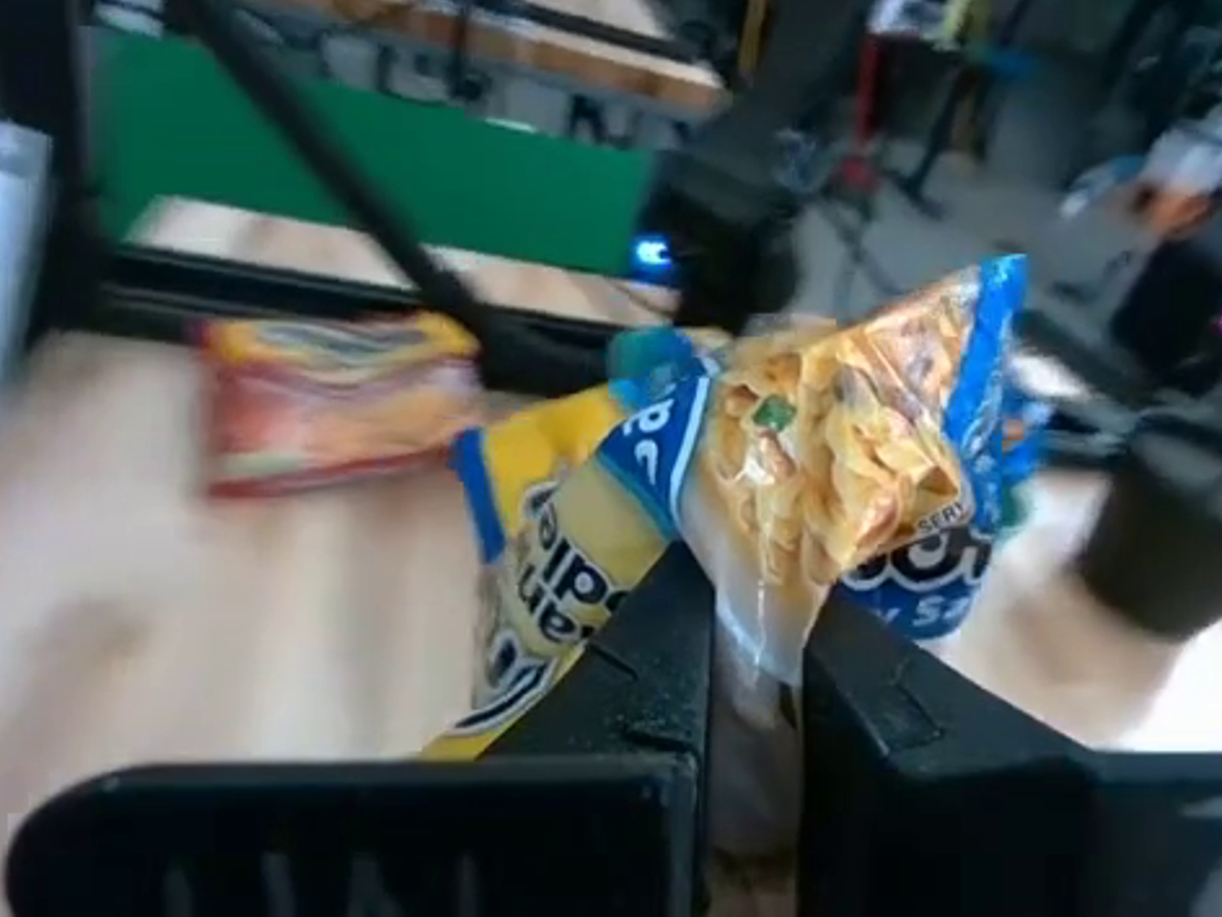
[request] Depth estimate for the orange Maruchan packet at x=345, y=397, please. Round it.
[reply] Relative to the camera, the orange Maruchan packet at x=345, y=397 sits at a depth of 41 cm.
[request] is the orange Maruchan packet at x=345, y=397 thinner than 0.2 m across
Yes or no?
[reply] yes
